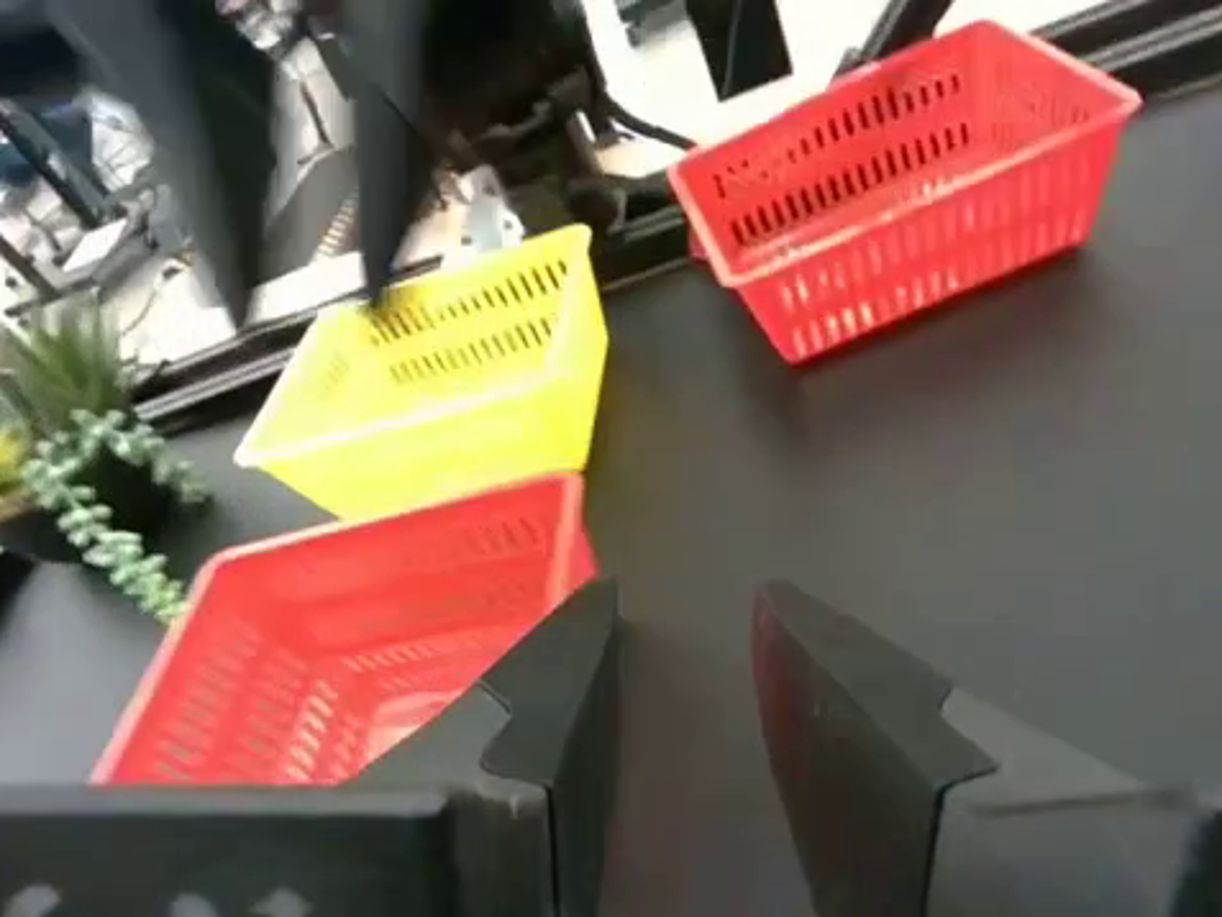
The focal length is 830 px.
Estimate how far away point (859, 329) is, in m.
0.334
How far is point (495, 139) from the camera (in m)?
0.399
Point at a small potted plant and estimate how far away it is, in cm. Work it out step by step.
Pixel: (60, 482)
Edges: (32, 557), (122, 356)
Size in pixels = sqrt((122 - 32)^2 + (557 - 356)^2) = 220 px
Actual size ≈ 11.7 cm
Distance = focal length * actual size / size in pixels = 830 * 11.7 / 220 = 44.1 cm
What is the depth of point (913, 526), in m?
0.268
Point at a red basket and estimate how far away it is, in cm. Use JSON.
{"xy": [841, 239], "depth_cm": 30.1}
